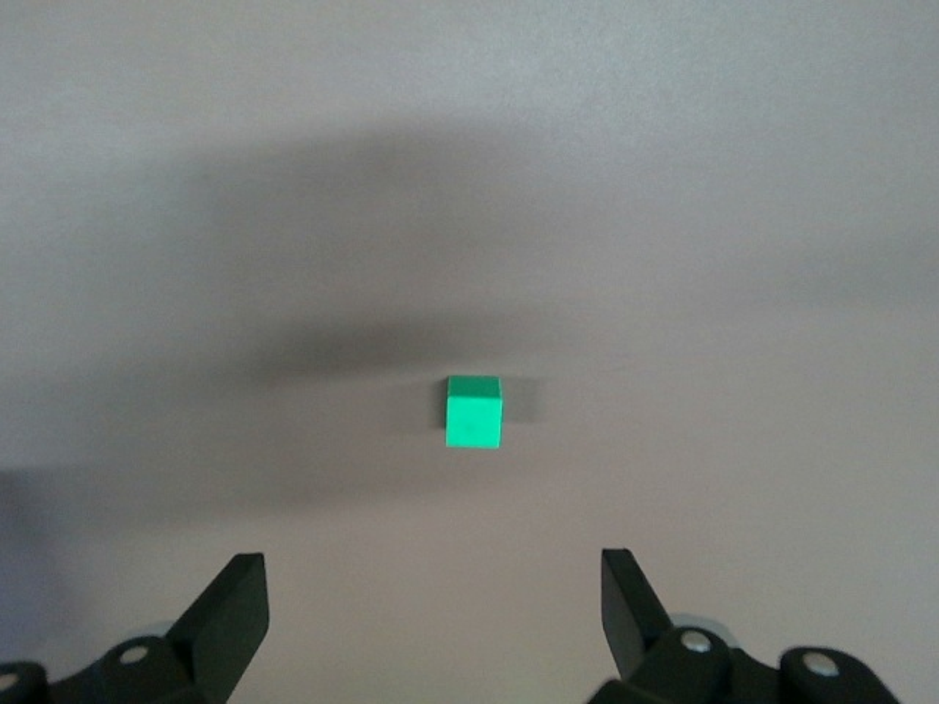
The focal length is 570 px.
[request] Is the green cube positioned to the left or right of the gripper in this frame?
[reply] right
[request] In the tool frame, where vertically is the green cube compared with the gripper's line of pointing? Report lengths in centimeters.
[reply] up: 0.9 centimeters
